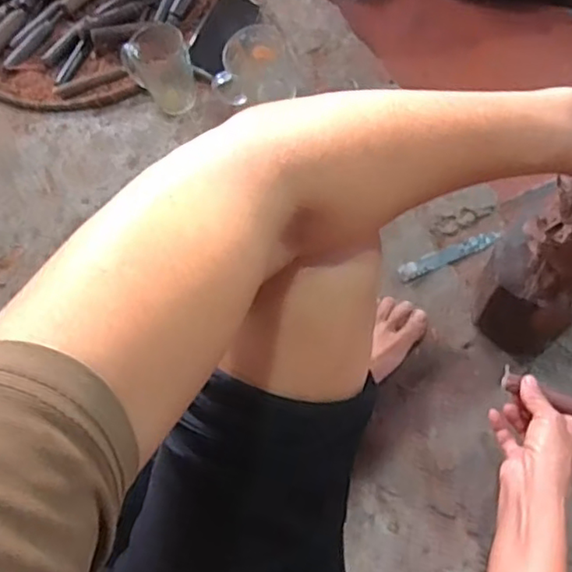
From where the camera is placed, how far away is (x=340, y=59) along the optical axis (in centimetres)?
88.0

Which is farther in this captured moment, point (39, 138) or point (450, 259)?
point (39, 138)

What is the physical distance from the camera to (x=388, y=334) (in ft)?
2.355

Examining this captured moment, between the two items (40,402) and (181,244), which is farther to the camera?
(181,244)

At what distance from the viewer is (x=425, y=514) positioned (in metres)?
0.670

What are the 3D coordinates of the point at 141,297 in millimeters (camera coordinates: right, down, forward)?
(-47, 4, 196)

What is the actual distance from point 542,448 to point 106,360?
46.4 cm

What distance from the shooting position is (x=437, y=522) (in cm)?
66.8

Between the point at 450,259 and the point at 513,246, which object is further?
the point at 450,259

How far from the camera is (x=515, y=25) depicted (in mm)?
1017

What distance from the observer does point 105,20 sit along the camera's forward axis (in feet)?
3.078

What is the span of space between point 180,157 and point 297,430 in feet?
0.527

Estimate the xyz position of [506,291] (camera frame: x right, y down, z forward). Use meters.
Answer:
(0.222, 0.005, 0.629)

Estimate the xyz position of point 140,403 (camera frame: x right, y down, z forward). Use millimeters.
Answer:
(-46, 37, 192)

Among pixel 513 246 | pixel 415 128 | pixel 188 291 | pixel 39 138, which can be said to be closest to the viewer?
pixel 188 291

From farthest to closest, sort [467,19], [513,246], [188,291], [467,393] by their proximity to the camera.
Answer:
1. [467,19]
2. [467,393]
3. [513,246]
4. [188,291]

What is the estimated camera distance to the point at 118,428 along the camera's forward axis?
18.3 centimetres

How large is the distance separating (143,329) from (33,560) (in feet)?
0.235

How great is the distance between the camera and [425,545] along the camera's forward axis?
2.171 feet

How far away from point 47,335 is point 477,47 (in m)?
0.993

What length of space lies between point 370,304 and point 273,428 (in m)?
0.086

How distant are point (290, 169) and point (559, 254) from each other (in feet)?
1.280

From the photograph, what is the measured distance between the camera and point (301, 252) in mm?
292
